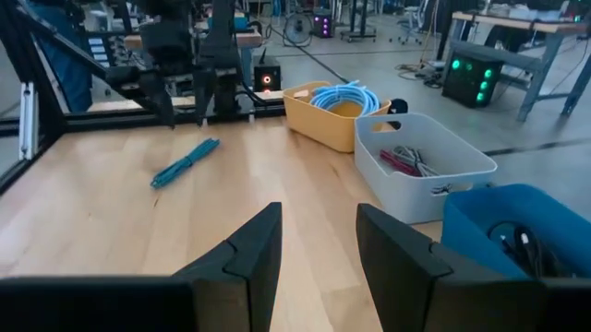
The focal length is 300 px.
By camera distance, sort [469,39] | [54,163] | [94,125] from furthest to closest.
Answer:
[469,39] → [94,125] → [54,163]

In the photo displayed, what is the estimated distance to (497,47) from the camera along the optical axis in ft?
10.44

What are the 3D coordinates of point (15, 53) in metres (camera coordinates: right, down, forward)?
(-0.504, -0.202, 0.539)

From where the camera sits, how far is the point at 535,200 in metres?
0.37

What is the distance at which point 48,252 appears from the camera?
35.6 centimetres

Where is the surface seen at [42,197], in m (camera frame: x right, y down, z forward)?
(-0.376, 0.050, 0.446)

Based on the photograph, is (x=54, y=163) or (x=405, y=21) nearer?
(x=54, y=163)

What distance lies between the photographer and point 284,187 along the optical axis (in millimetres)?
476

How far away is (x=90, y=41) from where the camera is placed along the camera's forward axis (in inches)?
67.31

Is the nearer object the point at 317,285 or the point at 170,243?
the point at 317,285

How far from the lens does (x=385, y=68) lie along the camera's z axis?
447.9 cm

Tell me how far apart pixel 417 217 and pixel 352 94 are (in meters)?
0.34

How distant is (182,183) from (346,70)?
4.13 metres

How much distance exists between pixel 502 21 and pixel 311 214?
3451mm

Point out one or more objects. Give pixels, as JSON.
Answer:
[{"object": "cable", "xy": [185, 161]}]

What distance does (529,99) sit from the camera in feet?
9.16

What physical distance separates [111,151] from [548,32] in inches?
132.11

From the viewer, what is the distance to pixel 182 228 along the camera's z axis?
0.40 m
